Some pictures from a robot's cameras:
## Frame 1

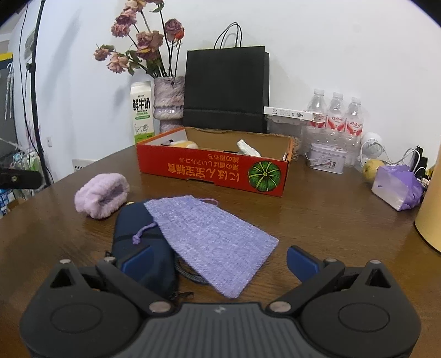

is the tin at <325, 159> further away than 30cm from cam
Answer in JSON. {"answer": true}
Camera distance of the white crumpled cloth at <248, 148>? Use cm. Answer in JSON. {"answer_cm": 37.8}
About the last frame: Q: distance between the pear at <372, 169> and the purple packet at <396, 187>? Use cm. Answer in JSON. {"answer_cm": 9.9}
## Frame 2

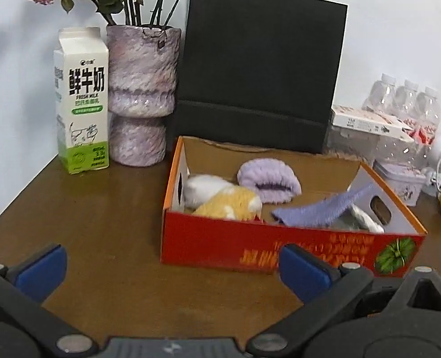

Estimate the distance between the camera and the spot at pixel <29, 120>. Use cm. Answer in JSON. {"answer_cm": 63.5}
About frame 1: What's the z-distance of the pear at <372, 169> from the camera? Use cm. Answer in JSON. {"answer_cm": 41.3}
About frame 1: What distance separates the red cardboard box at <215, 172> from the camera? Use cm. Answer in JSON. {"answer_cm": 38.8}
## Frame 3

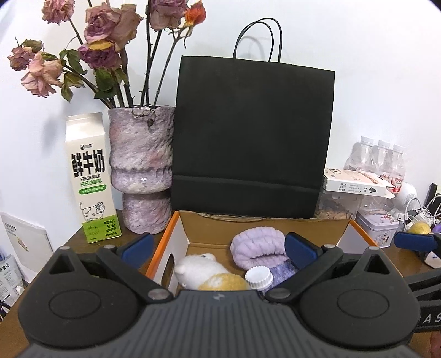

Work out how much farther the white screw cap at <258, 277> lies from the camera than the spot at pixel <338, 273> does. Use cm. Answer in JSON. {"answer_cm": 18.5}
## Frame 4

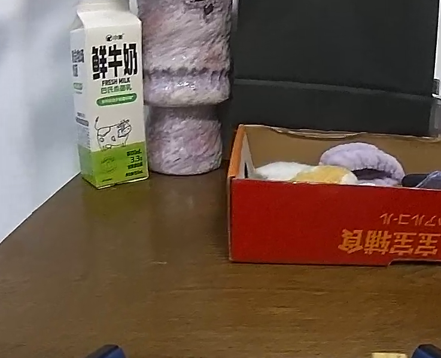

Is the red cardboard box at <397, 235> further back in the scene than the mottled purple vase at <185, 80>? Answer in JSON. {"answer": false}
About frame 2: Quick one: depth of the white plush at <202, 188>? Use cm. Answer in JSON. {"answer_cm": 43.9}
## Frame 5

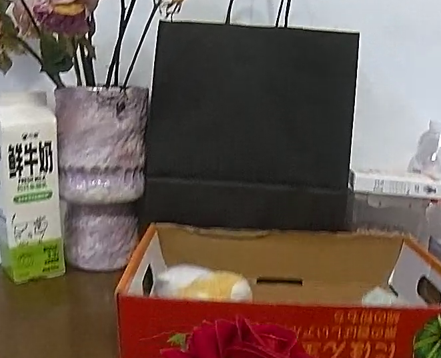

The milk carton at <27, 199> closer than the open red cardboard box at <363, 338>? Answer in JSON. {"answer": false}
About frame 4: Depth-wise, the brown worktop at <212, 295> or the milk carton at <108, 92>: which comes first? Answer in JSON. {"answer": "brown worktop"}
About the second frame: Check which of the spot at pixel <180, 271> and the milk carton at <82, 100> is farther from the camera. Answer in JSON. {"answer": "milk carton at <82, 100>"}
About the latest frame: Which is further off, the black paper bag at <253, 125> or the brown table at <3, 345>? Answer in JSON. {"answer": "black paper bag"}
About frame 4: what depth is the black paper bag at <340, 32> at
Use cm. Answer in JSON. {"answer_cm": 52.1}
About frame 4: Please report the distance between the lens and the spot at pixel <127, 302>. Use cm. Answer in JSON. {"answer_cm": 30.3}
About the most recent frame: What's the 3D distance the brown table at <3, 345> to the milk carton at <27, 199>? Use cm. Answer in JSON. {"answer_cm": 20.5}
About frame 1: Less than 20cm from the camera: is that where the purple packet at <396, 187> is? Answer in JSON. {"answer": false}
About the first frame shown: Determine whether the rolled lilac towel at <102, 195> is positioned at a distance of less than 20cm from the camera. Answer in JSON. {"answer": false}
